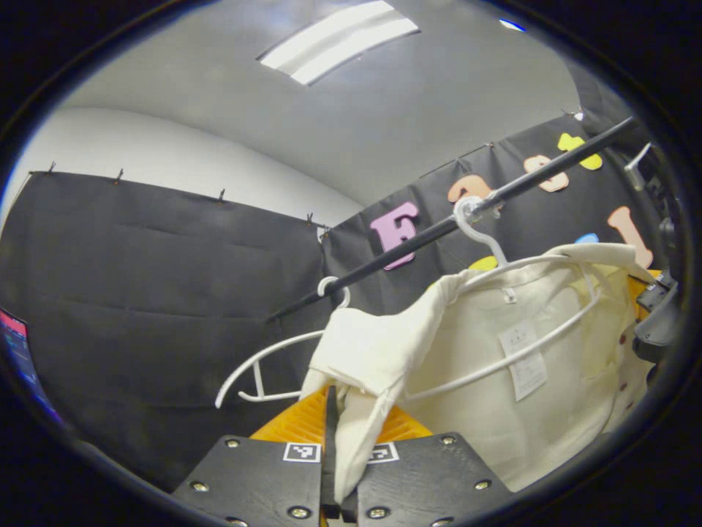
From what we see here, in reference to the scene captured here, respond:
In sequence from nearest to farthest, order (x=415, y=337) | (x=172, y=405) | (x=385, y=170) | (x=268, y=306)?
(x=415, y=337), (x=172, y=405), (x=268, y=306), (x=385, y=170)

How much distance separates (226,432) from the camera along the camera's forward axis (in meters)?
0.524

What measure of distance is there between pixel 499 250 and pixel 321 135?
8.030 feet

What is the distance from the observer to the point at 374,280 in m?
1.169

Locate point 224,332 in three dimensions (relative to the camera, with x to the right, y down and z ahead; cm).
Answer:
(-48.2, 30.0, 76.3)

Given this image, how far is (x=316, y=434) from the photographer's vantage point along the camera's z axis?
3.26 inches

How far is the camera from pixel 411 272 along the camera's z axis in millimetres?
1047

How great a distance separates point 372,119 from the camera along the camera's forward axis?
188.6 centimetres

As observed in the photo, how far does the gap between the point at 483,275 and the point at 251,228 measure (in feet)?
4.030

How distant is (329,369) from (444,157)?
2787 millimetres

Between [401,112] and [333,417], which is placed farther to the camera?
[401,112]

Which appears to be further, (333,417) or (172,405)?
(172,405)

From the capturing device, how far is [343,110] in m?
1.799

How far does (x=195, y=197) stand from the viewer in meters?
1.030

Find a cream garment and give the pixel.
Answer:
(530, 366)

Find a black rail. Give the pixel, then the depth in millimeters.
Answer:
(428, 236), 284 millimeters

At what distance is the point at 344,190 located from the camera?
112.82 inches

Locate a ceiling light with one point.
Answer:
(340, 40)

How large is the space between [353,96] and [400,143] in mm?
778

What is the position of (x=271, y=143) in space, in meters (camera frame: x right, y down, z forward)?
(-0.850, -1.500, 2.153)

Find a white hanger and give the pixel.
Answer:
(493, 366)
